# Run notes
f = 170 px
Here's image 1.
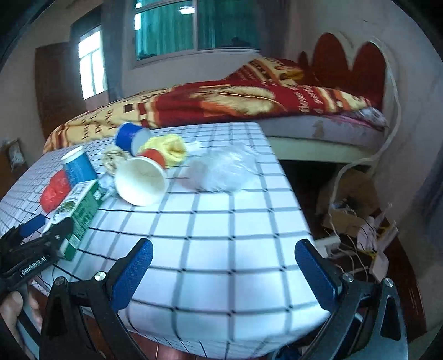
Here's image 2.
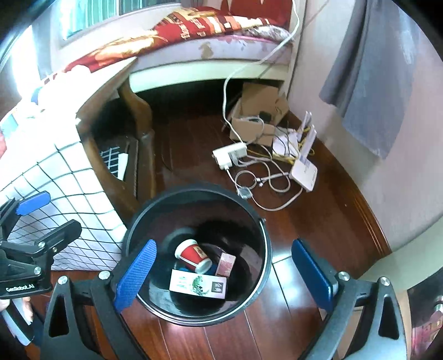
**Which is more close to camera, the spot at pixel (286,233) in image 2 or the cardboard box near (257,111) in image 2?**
The spot at pixel (286,233) in image 2.

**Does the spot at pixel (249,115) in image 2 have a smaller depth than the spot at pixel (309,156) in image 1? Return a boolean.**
False

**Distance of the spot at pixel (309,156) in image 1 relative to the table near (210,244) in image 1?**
64.8 centimeters.

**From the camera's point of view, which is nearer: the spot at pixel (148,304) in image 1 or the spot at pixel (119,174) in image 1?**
The spot at pixel (148,304) in image 1.

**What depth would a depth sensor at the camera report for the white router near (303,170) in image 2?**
62.6 centimeters.

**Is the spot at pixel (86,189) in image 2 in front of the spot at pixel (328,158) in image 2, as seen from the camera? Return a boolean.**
True

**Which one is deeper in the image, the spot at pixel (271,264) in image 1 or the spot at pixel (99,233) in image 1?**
The spot at pixel (99,233) in image 1.

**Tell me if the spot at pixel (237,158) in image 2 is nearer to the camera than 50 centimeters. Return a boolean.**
False

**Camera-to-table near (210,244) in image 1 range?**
16.5 centimeters.

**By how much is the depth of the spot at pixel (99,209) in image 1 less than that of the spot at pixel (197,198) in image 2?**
11.1 centimeters.

